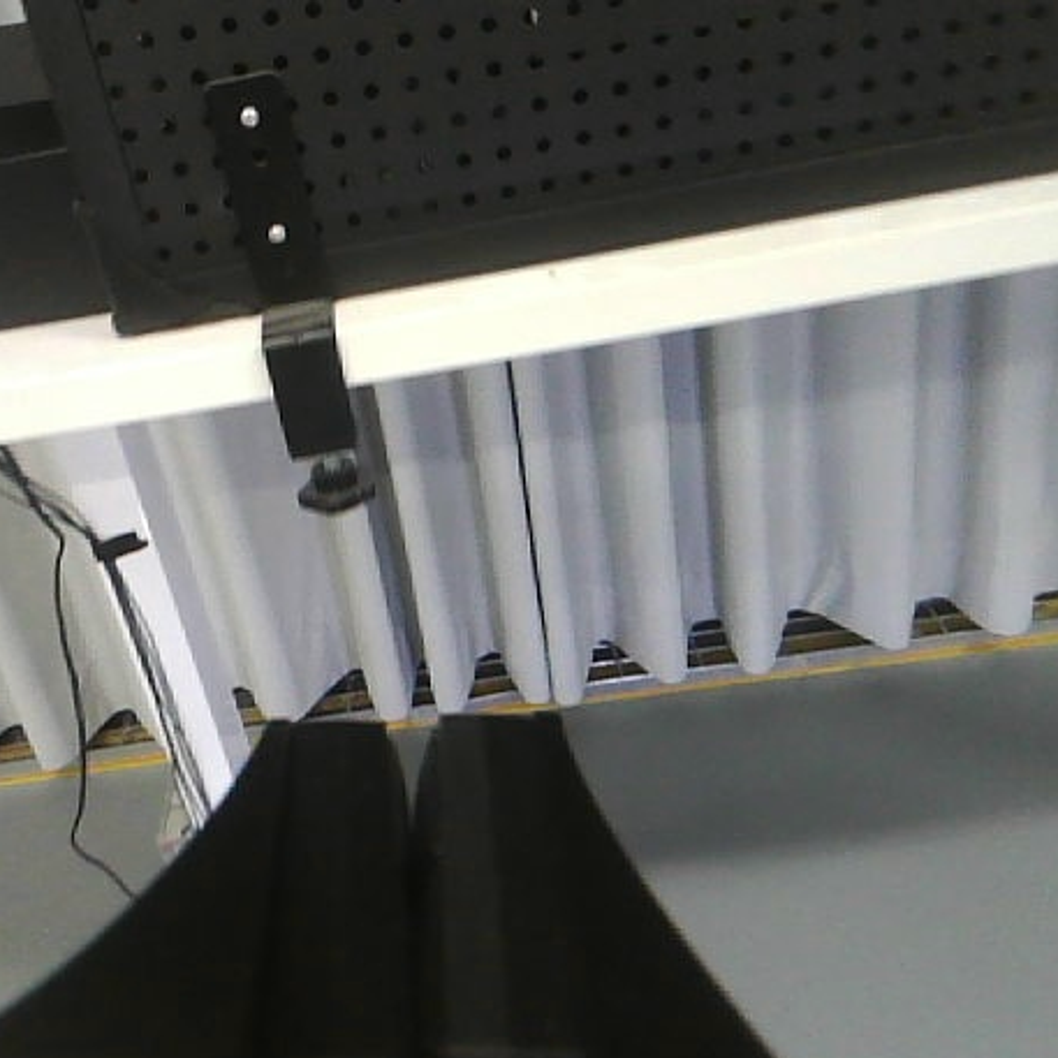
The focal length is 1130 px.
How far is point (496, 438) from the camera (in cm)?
127.5
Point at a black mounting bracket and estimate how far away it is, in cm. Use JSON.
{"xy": [260, 163], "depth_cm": 46.1}
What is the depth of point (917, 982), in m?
1.085
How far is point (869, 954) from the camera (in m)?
1.118
